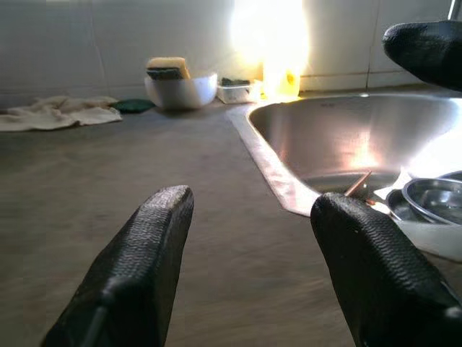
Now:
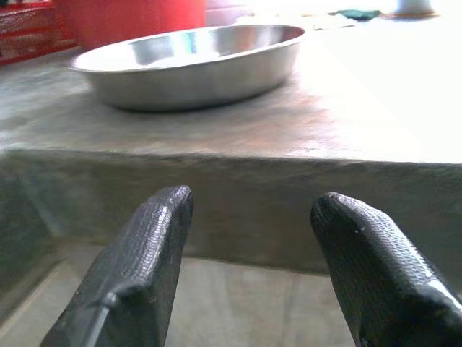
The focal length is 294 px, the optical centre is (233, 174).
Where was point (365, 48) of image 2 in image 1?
[73, 168]
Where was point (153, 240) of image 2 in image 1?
on the gripper
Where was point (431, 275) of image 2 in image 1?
on the gripper
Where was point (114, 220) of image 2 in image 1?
out of view
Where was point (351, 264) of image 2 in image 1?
on the gripper
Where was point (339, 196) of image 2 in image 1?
on the gripper
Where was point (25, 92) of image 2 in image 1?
out of view
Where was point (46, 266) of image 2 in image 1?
out of view
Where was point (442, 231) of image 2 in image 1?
out of view
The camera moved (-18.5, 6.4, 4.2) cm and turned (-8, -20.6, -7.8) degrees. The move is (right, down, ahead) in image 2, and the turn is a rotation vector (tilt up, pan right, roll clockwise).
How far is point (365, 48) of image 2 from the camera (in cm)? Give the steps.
Same point in image 1: (73, 168)
Lens distortion: small
Without the rotation = (73, 168) rotated by (8, 20.6, 7.8) degrees = (195, 116)
Disparity in x = 195 - 365 = -170 px
Pixels from centre = 195 - 233 = -38 px
Depth = (focal length * move right - pixels from centre * move ahead) / disparity = (294 * (-18.5) - (-38) * 4.2) / (-170) = (-5439 - (-159.6)) / (-170) = -5279.4 / (-170) = 31.1 cm
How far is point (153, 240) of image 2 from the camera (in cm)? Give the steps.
Same point in image 1: it moves with the camera, so can't triangulate
Estimated depth: about 6.6 cm
